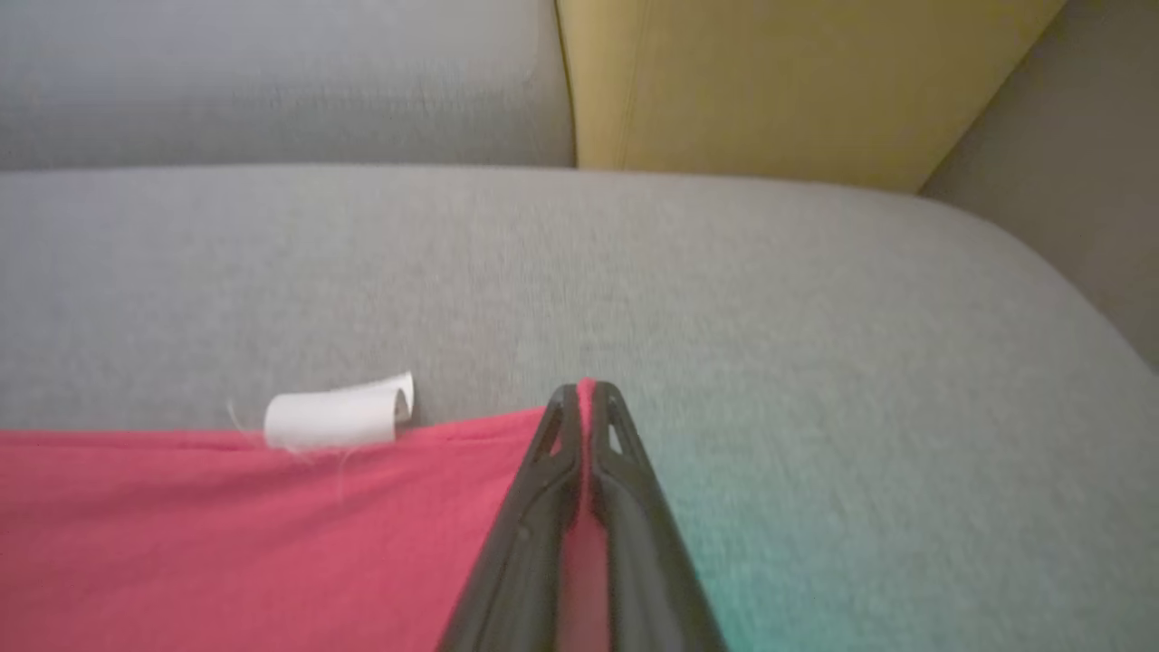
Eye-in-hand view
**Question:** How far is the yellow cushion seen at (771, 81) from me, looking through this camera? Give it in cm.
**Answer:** 29.2cm

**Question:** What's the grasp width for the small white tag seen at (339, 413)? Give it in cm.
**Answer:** 1.7cm

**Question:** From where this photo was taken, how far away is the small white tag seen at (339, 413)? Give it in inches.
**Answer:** 4.9in

